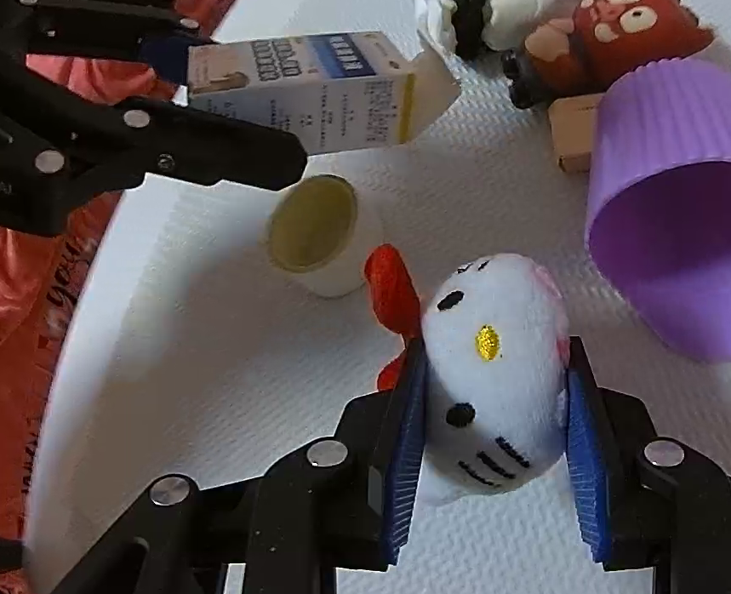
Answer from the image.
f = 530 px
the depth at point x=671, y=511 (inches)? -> 2.5
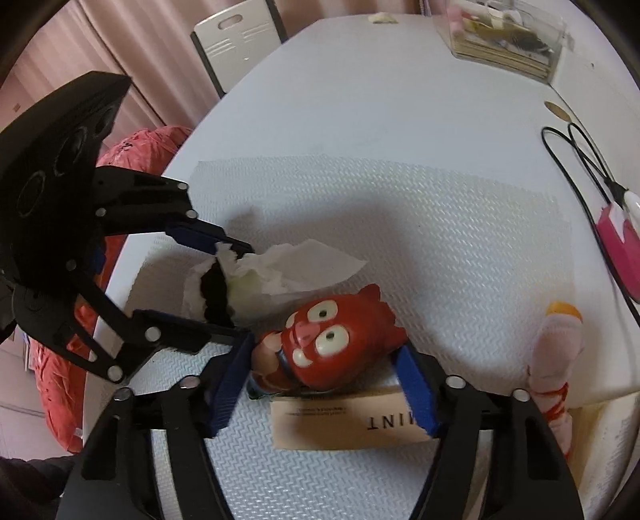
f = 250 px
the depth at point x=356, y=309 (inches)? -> 3.8
